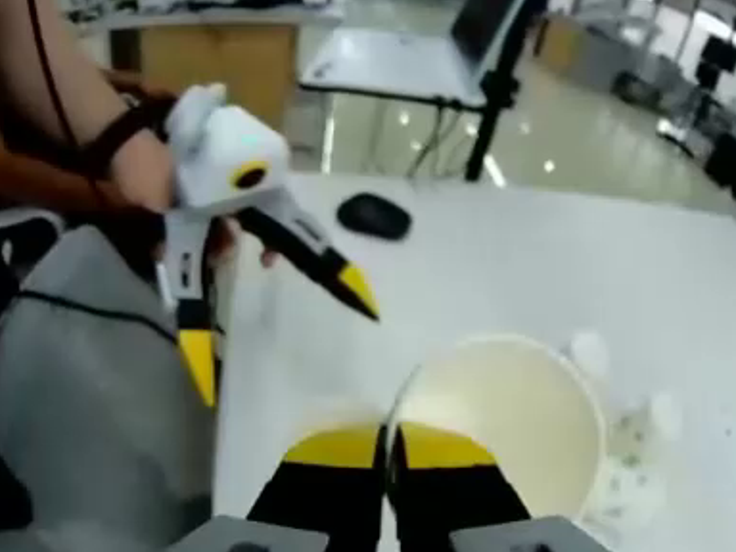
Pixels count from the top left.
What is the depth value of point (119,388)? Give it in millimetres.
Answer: Roughly 262 millimetres from the viewpoint.
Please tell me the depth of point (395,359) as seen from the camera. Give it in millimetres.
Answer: About 394 millimetres from the camera.
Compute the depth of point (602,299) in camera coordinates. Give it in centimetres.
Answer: Roughly 49.2 centimetres from the viewpoint.
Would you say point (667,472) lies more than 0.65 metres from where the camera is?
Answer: No
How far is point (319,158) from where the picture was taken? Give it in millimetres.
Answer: Roughly 1997 millimetres from the viewpoint.
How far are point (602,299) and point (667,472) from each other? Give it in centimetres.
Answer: They're about 25.6 centimetres apart.
